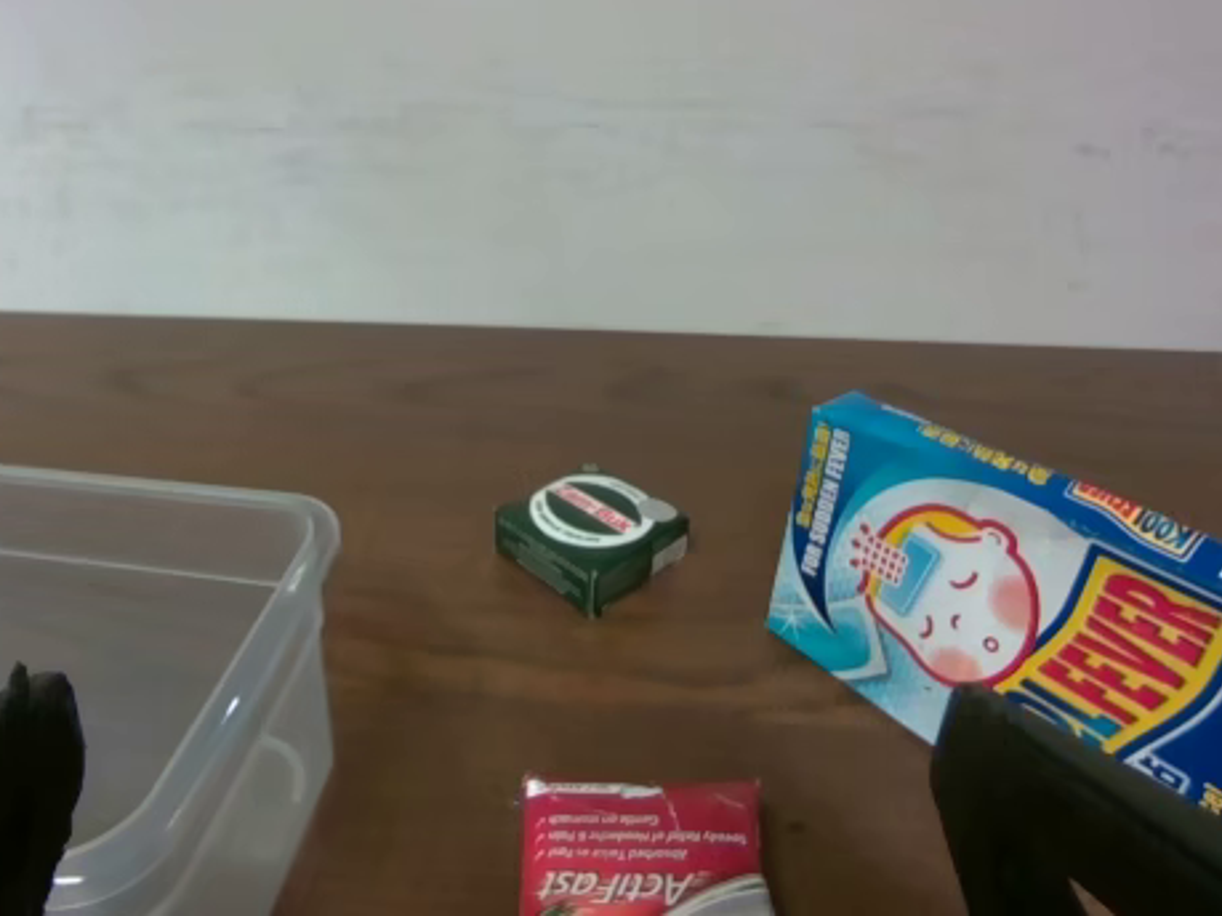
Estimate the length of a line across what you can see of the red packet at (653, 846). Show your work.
Real span: about 6.3 cm
Endpoints: (525, 846), (760, 846)
Span in pixels = 760 - 525 = 235 px
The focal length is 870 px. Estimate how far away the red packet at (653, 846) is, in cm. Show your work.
Distance = focal length * real span / span in pixels = 870 * 6.3 / 235 = 23.3 cm
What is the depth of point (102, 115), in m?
0.587
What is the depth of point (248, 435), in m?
0.502
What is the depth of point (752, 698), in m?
0.321
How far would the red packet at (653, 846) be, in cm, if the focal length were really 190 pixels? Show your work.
Distance = focal length * real span / span in pixels = 190 * 6.3 / 235 = 5.1 cm
